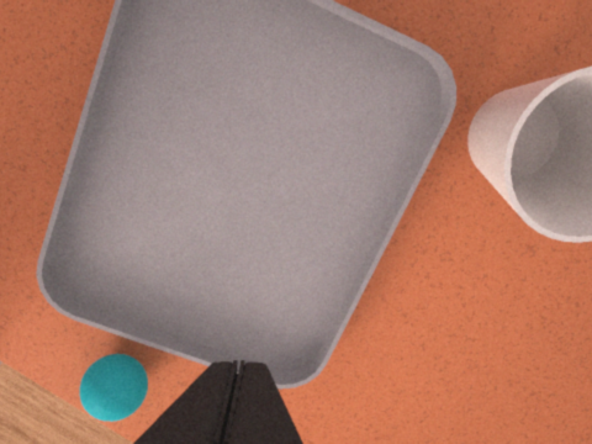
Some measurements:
the cup near column 580, row 149 → the ball near column 114, row 387 length (centimeters):
31.7
the cup near column 580, row 149 z distance from camera (centimeters):
28.4
point column 434, row 27 distance from lens (centimeters):
28.4
the ball near column 114, row 387 z distance from camera (centimeters):
30.6
estimated depth of the tray near column 241, row 176 (centimeters):
30.5
camera depth of point column 226, row 292 (centimeters):
32.8
point column 539, row 139 range from camera (centimeters):
30.1
point column 350, row 168 depth estimate (centimeters):
30.5
